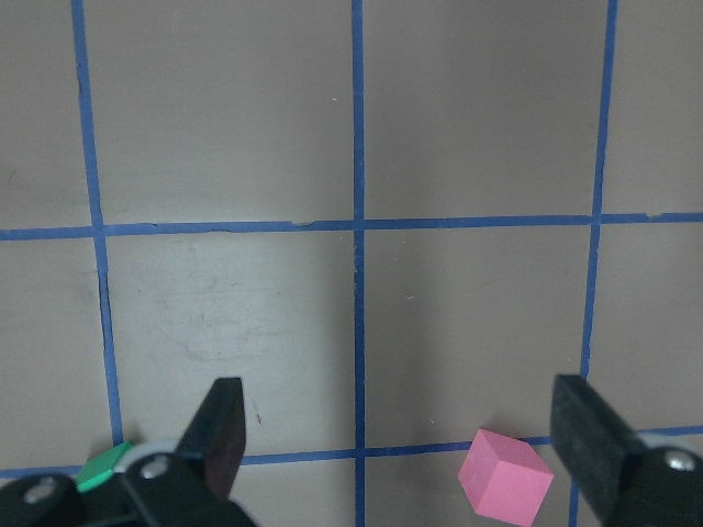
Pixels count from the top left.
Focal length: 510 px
Which has the larger depth value, pixel (454, 42) or pixel (181, 461)?
=> Of pixel (454, 42) and pixel (181, 461), the one farther from the camera is pixel (454, 42).
Pixel (307, 65) — depth?
=> The distance between the lens and pixel (307, 65) is 45.8 cm.
Need depth of pixel (289, 30) from the camera.
=> The distance between the camera and pixel (289, 30) comes out to 45.2 cm.
i need the depth for pixel (192, 153)
=> The depth of pixel (192, 153) is 46.0 cm.
Would you say pixel (144, 208) lies more than 23 cm from where the camera is?
=> yes
Determine whether pixel (413, 361) is located at a distance greater than 100 cm from the camera.
=> no
Roughly how far is pixel (307, 65) from pixel (181, 461) in the actual scene?
=> The distance from pixel (307, 65) to pixel (181, 461) is 42.2 cm.
